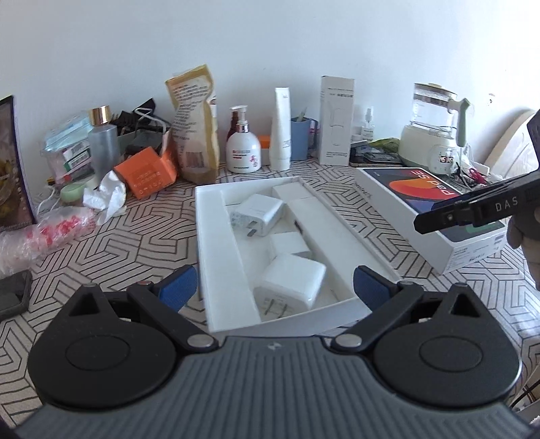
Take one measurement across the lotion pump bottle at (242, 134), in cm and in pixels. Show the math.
Physical span ≈ 14.6 cm
Endpoints: (241, 105), (244, 173)
Span in pixels = √((244 − 241)² + (173 − 105)²) = 68 px
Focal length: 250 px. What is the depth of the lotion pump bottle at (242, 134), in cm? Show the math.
Distance from the camera = focal length × physical span / span in pixels = 250 × 14.6 / 68 = 53.7 cm
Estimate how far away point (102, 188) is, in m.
0.343
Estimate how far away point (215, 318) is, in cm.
17.2
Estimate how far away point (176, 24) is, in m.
0.458
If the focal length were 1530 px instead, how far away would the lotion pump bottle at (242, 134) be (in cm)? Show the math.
Distance from the camera = focal length × physical span / span in pixels = 1530 × 14.6 / 68 = 328.5 cm
